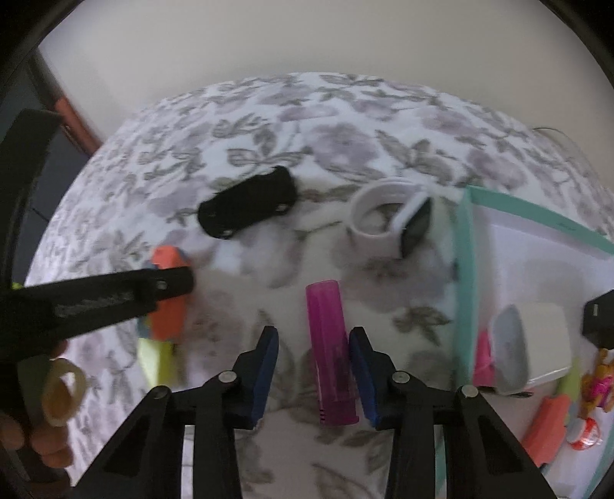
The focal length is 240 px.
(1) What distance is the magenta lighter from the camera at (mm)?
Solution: 115 mm.
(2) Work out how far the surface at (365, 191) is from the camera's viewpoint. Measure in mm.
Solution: 145 mm.
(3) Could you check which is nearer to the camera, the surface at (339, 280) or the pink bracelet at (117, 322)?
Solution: Not visible.
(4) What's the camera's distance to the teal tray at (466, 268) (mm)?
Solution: 113 mm.
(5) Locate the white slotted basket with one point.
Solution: Can't see any white slotted basket.
